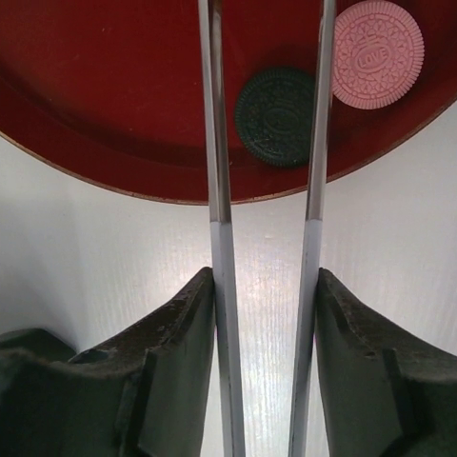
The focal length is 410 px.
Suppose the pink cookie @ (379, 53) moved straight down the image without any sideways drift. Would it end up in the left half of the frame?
No.
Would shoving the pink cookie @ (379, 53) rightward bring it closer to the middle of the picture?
No.
